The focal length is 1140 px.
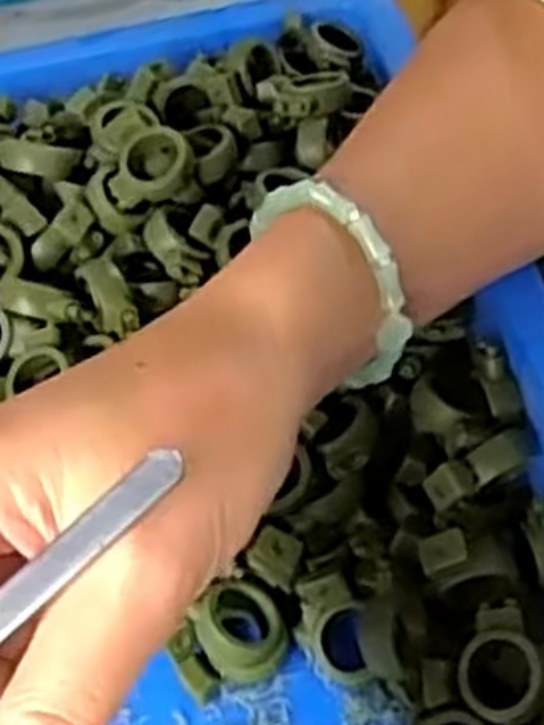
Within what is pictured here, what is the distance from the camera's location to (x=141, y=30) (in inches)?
18.83

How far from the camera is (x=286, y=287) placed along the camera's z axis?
0.279 metres

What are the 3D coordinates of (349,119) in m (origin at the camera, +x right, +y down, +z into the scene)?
(0.030, -0.094, 0.434)

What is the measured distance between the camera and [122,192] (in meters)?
0.406

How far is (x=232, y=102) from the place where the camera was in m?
0.438

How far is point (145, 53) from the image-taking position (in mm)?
478

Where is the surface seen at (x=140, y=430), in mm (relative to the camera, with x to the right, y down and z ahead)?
(-27, 14, 238)

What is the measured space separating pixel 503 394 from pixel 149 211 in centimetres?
14.2

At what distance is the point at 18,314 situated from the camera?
15.52 inches

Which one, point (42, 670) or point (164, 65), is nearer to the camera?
point (42, 670)

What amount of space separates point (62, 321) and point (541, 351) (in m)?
0.161

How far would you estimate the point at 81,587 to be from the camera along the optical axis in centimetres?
22.6

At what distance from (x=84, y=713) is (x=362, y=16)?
1.133 ft

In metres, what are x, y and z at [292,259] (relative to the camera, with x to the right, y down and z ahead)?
(0.005, -0.026, 0.287)

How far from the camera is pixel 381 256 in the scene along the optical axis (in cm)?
29.4

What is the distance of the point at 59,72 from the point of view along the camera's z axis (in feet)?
1.557

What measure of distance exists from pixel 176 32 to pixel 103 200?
113mm

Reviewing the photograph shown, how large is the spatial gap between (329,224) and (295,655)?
157 mm

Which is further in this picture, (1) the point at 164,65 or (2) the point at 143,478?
(1) the point at 164,65

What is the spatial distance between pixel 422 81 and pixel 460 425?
0.111 meters
